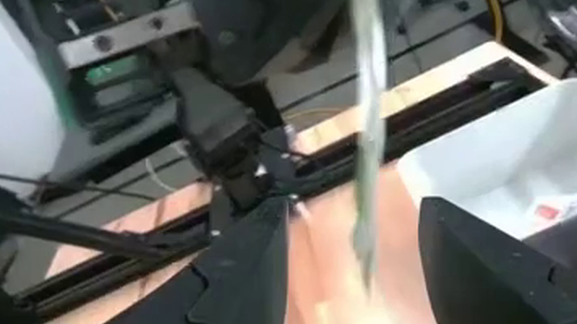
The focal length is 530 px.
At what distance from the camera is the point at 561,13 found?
1.784 meters

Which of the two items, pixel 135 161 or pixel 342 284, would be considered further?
pixel 135 161

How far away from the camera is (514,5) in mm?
2534

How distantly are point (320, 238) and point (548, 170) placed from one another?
0.816ft

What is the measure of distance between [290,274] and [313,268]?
0.026 m

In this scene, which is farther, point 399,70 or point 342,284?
point 399,70

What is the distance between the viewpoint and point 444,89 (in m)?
0.697

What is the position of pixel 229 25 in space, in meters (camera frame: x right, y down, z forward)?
(-0.020, -0.047, 0.179)

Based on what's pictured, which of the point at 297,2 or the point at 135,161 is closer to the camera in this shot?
the point at 297,2

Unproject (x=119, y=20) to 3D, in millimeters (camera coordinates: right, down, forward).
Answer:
(-62, -53, 193)

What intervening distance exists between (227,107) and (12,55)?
318.3 cm

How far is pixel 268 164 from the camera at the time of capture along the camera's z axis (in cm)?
70.3

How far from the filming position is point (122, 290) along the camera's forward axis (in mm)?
689

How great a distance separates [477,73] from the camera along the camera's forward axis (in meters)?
0.686

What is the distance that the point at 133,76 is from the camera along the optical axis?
20.3cm

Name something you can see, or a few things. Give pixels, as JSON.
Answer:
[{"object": "thin green-white strip packet", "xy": [362, 78]}]

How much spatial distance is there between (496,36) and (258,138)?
2174mm

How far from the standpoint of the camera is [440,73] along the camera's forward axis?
2.482 ft
